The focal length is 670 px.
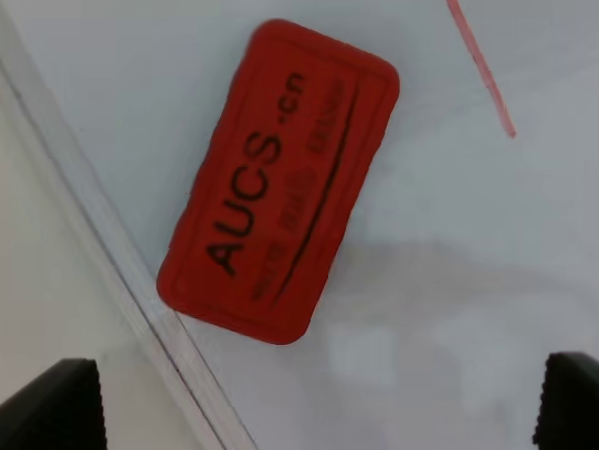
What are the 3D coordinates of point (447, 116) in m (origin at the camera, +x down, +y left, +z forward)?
(-0.039, -0.054, 0.244)

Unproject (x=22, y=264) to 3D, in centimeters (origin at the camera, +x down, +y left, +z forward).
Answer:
(1.4, 10.0, 24.4)

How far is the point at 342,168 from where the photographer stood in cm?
22.3

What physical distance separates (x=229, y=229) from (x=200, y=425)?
0.079m

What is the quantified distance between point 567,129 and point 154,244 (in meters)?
0.156

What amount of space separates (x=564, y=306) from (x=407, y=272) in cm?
5.9

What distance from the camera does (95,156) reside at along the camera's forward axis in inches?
9.53

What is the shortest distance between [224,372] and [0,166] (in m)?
0.109

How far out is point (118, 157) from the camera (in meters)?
0.242

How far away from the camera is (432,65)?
24.3 cm

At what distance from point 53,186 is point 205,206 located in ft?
0.203

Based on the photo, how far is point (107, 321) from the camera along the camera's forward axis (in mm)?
246

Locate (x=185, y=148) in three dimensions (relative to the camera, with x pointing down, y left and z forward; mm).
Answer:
(-28, 42, 243)

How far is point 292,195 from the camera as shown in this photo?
222 mm

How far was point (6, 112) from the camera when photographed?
24.0 cm

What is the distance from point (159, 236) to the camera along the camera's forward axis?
0.806 ft

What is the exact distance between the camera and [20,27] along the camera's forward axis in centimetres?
23.7

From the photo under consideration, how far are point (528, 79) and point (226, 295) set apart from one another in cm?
13.3
